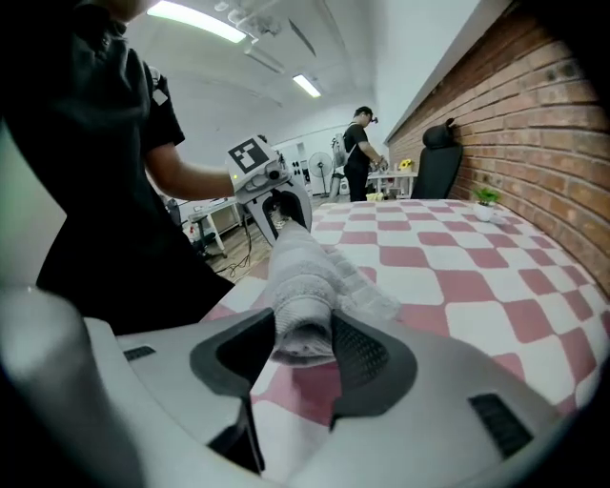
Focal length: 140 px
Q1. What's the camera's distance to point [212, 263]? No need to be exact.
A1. Approximately 200 cm.

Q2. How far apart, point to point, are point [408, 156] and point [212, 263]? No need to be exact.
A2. Approximately 335 cm.

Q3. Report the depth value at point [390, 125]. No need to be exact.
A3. Approximately 190 cm.

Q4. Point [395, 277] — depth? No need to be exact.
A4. Approximately 19 cm.

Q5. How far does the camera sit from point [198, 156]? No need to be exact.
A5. Approximately 254 cm.

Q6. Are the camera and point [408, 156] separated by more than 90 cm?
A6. Yes.

